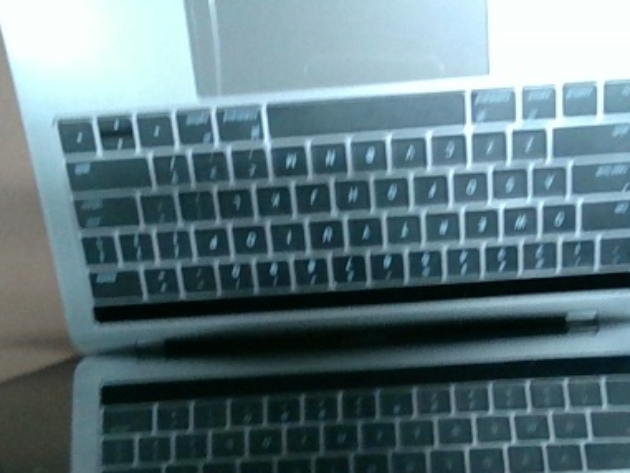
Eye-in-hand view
<question>does point 179,315 sit further than 17 centimetres away from the lens</question>
<answer>yes</answer>
<question>Could you check which is nearer to the camera, point 432,60 or point 7,194?</question>
<answer>point 432,60</answer>
<question>Are the camera and point 12,139 separated by more than 40 centimetres?</question>
<answer>no</answer>
<question>If you measured straight from point 187,457 to point 564,253 with a ruler, what would you get in centimeters? Number only.</question>
<answer>20.9</answer>
<question>How far away does point 98,17 sit from the point where this was shot in centimeters? Number only.</question>
<answer>30.0</answer>
<question>Figure out whether point 187,457 or point 564,253 is nearer the camera.</question>
<answer>point 187,457</answer>
<question>Let me check the distance from point 432,60 to point 98,17. Report lengths in centimeters. Number only.</question>
<answer>15.2</answer>
<question>Any idea how far point 12,139 is from point 7,194 in centimeters? Number only.</question>
<answer>2.8</answer>
